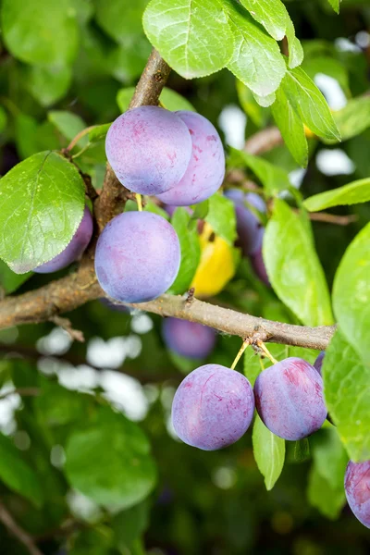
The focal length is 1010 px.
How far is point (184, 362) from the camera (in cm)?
67.2
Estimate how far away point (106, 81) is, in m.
0.699
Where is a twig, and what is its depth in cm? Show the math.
Position in the image: (68, 328)
Endpoints: (52, 316), (84, 341)
Apparent span = √((84 - 52)² + (341 - 316)²) = 41 px
Actual span ≈ 1.9 cm
Distance from the camera = focal length · actual span / apparent span = 1010 · 1.9 / 41 = 46.8 cm
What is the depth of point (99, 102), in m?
0.698
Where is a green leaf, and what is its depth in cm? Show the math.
Position in the image: (296, 267)
Endpoints: (275, 200), (316, 325)
Apparent span = √((316 - 275)² + (325 - 200)²) = 132 px
Actual span ≈ 6.7 cm
Distance from the camera = focal length · actual span / apparent span = 1010 · 6.7 / 132 = 51.3 cm
